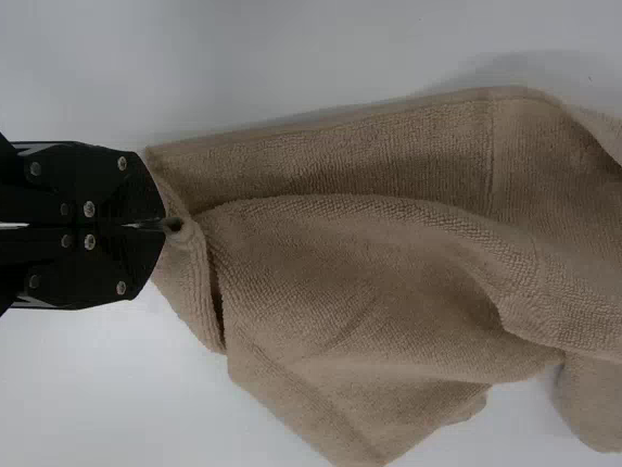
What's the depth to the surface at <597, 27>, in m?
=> 0.21 m
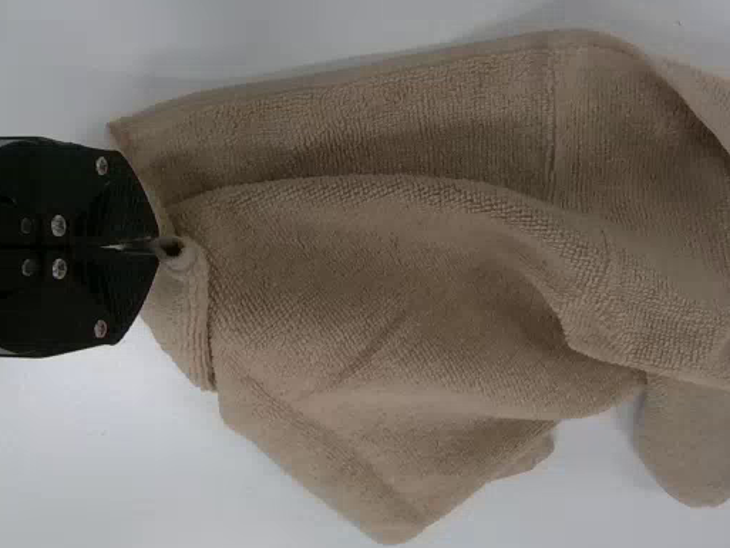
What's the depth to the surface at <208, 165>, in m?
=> 0.24 m
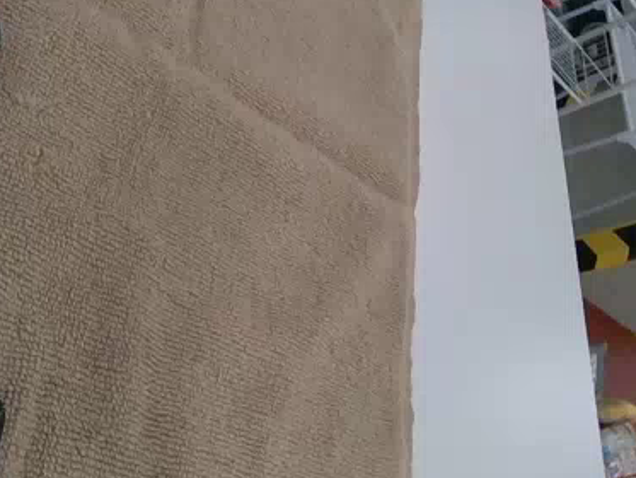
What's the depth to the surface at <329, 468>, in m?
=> 0.27 m
